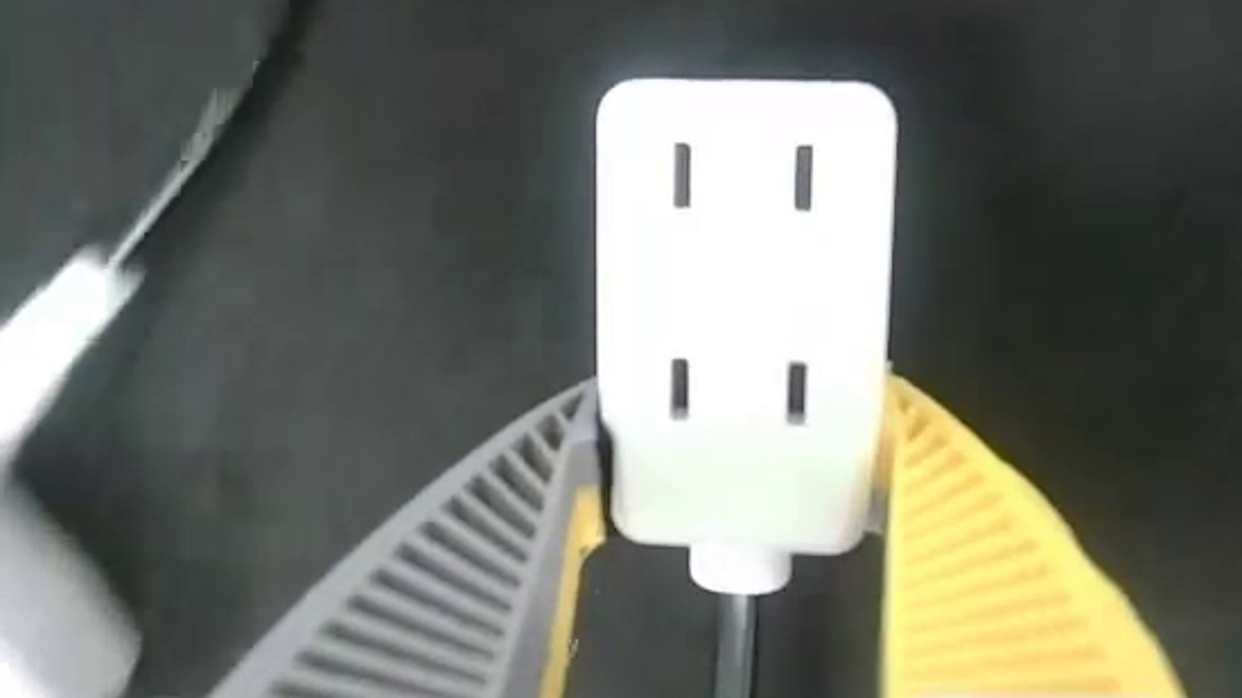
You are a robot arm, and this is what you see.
The white outlet block located at (746, 190) is approximately 3 cm in width.
Measured along its longest side, the white outlet block located at (746, 190) is about 6 cm.
